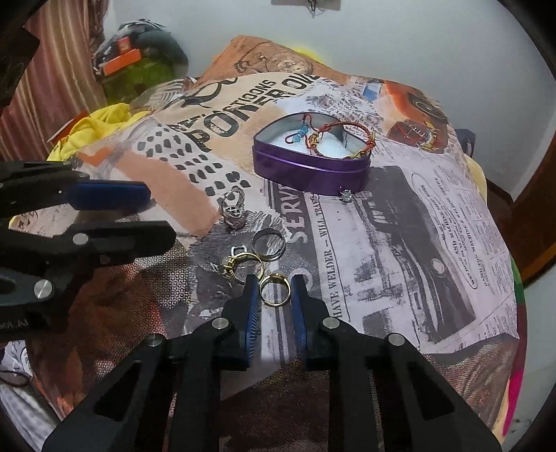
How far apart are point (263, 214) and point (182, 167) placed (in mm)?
82

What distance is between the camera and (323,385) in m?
0.081

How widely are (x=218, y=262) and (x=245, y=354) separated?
0.231 feet

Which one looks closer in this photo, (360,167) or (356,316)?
(356,316)

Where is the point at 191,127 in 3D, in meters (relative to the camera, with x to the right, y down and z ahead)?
(-0.090, -0.115, 0.211)

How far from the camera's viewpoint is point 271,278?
12.2cm

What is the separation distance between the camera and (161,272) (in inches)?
4.28

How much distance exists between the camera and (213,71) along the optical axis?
0.478 metres

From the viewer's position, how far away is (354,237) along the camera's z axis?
13.7 centimetres

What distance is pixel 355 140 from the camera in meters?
0.175

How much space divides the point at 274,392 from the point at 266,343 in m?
0.026

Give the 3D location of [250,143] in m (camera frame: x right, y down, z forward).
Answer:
(-0.022, -0.091, 0.214)

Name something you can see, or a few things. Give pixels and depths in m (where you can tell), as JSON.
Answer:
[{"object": "small stud", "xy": [346, 195], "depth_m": 0.164}, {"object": "chunky silver ring", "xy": [234, 209]}, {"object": "gold ring", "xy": [275, 290]}, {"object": "silver band", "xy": [268, 243]}, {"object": "purple heart-shaped tin", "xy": [309, 174], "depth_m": 0.161}]

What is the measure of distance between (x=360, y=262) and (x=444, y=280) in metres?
0.070

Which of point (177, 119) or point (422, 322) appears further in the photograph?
point (177, 119)

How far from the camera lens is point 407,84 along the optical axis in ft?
2.922

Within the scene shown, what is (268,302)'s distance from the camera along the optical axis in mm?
112

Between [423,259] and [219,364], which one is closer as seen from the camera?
[219,364]
